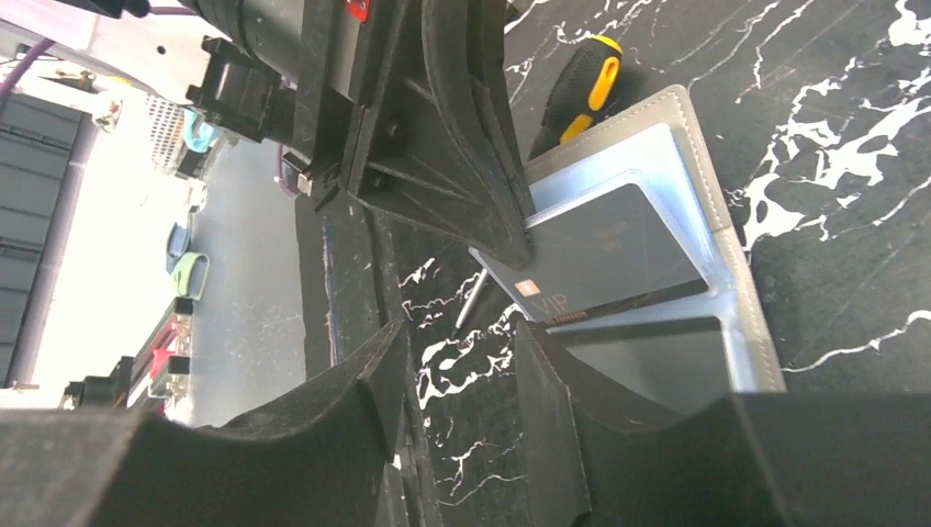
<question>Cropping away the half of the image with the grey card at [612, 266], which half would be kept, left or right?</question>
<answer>left</answer>
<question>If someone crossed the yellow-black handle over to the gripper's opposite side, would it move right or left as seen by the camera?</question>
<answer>left</answer>
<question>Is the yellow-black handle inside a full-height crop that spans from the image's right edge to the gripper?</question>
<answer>yes</answer>
